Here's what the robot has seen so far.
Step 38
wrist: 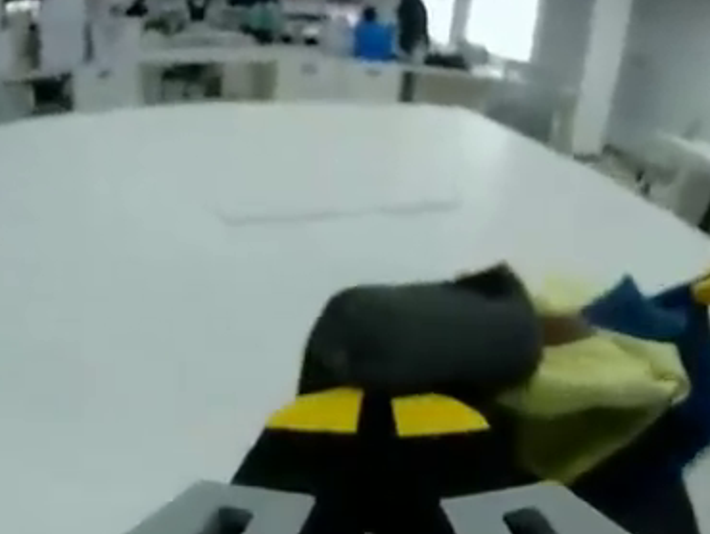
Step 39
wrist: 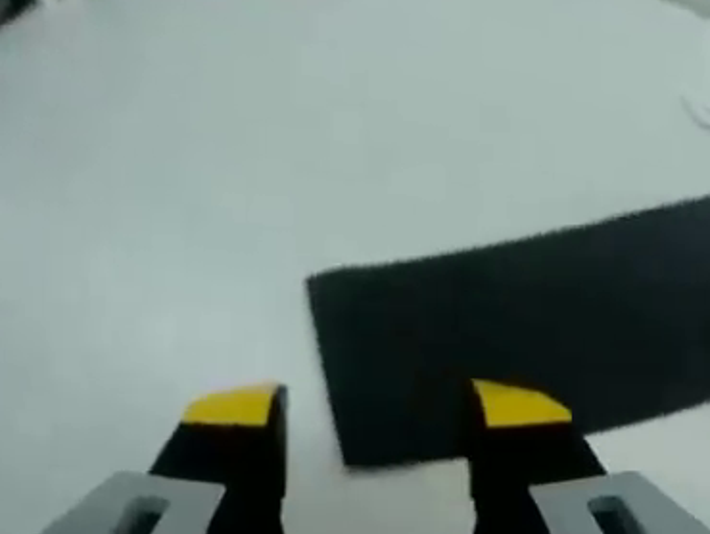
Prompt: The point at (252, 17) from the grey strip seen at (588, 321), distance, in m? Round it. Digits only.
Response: 0.5

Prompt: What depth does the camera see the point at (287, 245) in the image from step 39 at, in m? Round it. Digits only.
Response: 0.2

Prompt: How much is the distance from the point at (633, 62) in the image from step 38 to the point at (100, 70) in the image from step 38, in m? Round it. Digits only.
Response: 5.2

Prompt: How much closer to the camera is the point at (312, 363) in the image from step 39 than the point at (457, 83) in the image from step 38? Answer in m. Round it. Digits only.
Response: 2.8

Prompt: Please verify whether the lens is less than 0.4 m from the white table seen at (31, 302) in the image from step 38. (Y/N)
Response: Y.

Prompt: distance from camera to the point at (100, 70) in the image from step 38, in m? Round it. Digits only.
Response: 1.6

